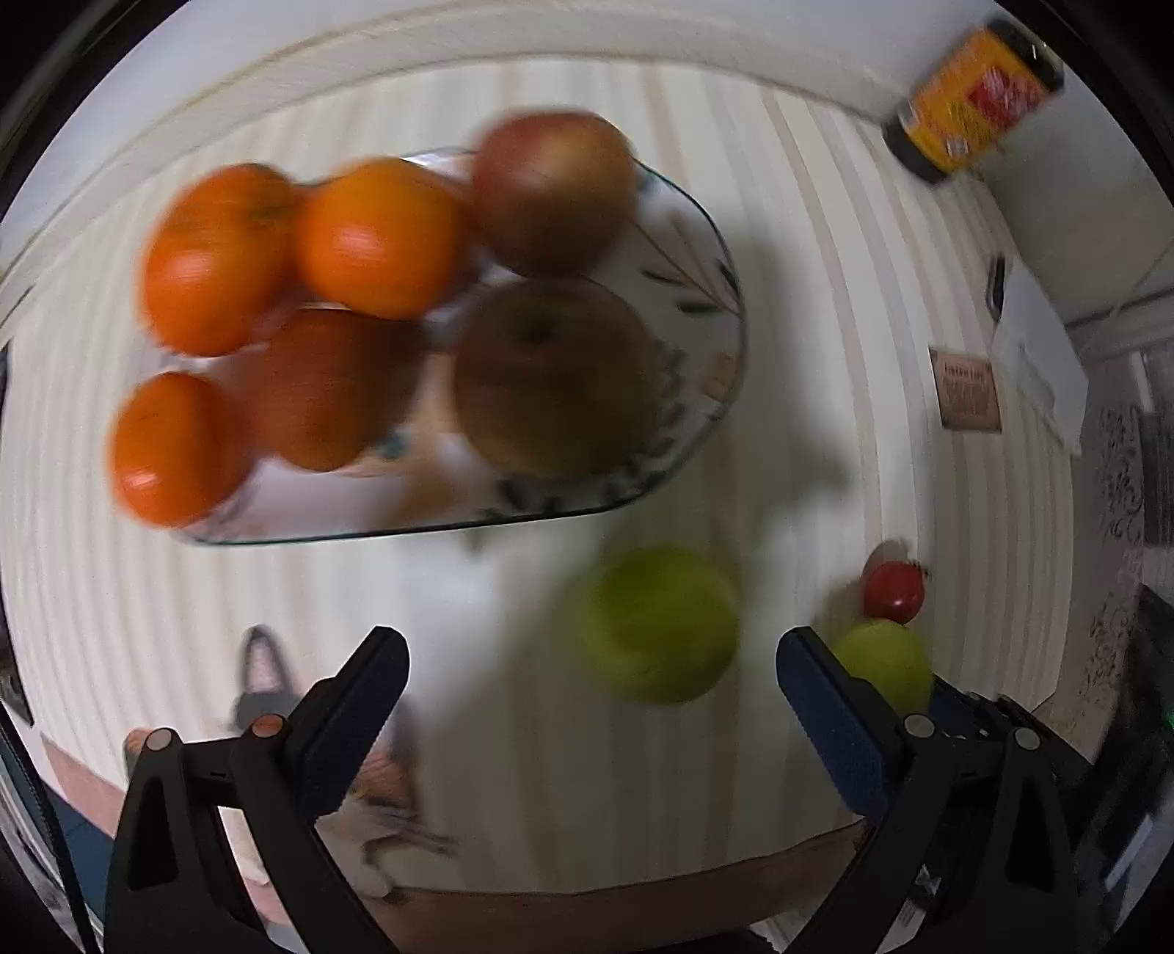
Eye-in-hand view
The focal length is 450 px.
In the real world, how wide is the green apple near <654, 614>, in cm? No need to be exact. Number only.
5

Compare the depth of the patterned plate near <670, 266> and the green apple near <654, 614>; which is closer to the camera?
green apple

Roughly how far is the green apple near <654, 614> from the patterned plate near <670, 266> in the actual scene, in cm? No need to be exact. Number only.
13

